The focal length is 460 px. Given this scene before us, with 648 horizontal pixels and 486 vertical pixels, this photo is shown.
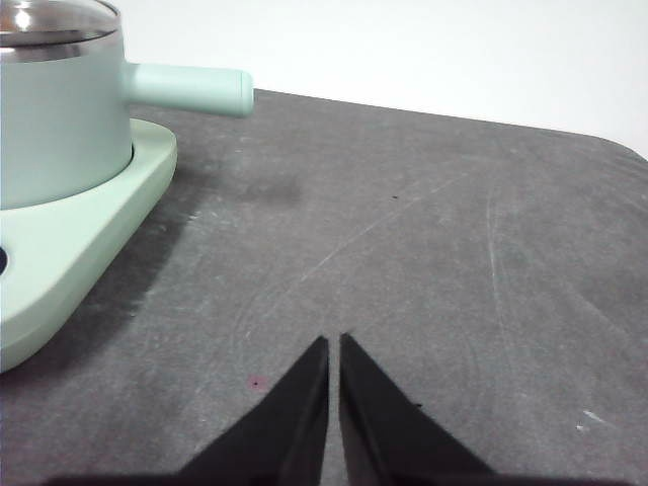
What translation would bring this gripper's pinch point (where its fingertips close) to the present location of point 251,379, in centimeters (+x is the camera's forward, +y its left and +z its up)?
(13.1, 4.6, -4.7)

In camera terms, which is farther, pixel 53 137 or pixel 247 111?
pixel 247 111

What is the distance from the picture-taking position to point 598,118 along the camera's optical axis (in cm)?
69.8

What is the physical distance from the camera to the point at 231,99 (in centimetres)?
30.6

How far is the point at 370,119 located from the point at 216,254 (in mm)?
374

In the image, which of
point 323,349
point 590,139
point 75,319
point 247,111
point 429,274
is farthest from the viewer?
point 590,139

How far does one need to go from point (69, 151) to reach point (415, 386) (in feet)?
0.797

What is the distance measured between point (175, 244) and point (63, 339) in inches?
4.21

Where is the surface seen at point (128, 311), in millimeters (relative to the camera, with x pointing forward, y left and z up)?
(283, 126, -43)

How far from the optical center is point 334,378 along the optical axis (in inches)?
10.31

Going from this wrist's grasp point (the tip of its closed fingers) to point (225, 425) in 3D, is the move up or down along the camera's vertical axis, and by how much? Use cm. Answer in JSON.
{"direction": "down", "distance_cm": 6.3}

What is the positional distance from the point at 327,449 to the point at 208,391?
7.0 centimetres

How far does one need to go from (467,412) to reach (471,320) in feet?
0.258

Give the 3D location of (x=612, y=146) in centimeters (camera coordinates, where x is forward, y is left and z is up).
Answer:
(68.6, -41.9, 14.2)

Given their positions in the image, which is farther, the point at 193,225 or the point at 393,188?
the point at 393,188

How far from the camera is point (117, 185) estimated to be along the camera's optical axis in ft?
0.971

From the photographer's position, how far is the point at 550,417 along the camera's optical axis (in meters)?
0.260

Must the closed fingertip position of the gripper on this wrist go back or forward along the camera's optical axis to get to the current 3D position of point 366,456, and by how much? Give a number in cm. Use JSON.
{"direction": "back", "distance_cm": 4.0}

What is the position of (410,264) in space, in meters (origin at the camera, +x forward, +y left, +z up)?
(0.365, -0.063, -0.019)

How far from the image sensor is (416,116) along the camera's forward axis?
0.679 m

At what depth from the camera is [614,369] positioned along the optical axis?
0.980 ft

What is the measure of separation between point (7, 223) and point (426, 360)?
0.252 metres

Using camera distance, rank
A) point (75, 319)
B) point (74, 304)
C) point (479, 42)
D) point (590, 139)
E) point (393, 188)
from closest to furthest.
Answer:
point (74, 304) < point (75, 319) < point (393, 188) < point (479, 42) < point (590, 139)

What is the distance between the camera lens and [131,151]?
0.327 m

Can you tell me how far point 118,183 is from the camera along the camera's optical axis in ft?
0.979

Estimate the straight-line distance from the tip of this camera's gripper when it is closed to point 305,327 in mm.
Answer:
172

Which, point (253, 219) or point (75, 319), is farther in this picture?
point (253, 219)
